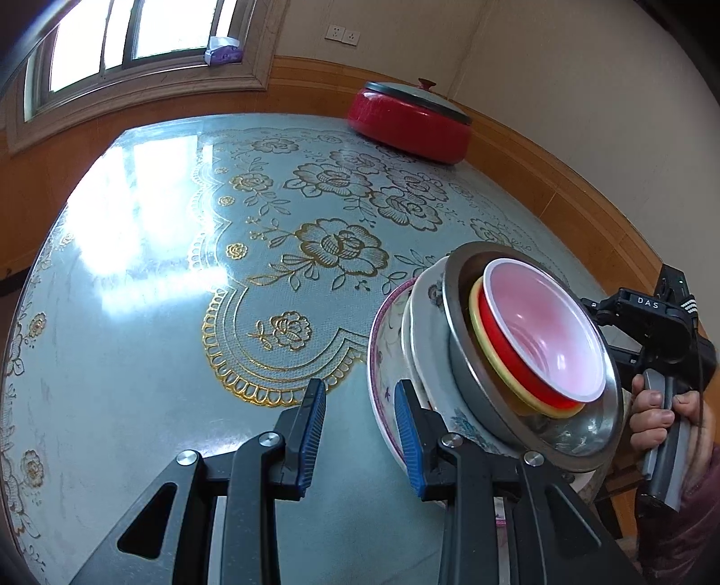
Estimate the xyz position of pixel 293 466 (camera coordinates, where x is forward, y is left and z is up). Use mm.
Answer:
(70, 19, -44)

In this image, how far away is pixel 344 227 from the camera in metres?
0.292

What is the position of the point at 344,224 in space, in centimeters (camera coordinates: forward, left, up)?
(29.5, 1.5, 9.7)

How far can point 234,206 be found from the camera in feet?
0.882

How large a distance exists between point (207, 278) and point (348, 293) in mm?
118

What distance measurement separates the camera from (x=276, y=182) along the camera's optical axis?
32.3 centimetres

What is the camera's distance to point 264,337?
0.182 m

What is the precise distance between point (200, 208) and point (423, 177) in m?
0.407

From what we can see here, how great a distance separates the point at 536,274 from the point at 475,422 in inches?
5.03

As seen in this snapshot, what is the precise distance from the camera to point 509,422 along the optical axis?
102mm

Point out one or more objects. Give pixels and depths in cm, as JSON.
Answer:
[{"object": "red bowl", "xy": [540, 333], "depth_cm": 18.0}, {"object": "pink-rimmed plate", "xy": [383, 360], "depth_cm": 15.6}, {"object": "table", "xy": [158, 292], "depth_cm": 17.7}, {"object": "flowered white plate", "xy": [423, 324], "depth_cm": 14.3}, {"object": "red pot", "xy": [410, 121], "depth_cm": 49.5}, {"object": "steel bowl", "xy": [455, 324], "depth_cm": 13.0}]

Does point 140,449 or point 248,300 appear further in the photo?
point 248,300

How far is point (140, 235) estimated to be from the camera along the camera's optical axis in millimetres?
206

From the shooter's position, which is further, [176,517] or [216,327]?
[216,327]

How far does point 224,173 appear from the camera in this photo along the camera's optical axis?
312mm

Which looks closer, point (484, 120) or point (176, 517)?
point (176, 517)

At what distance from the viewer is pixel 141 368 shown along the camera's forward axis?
0.138 m

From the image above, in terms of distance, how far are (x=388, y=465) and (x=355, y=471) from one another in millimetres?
21
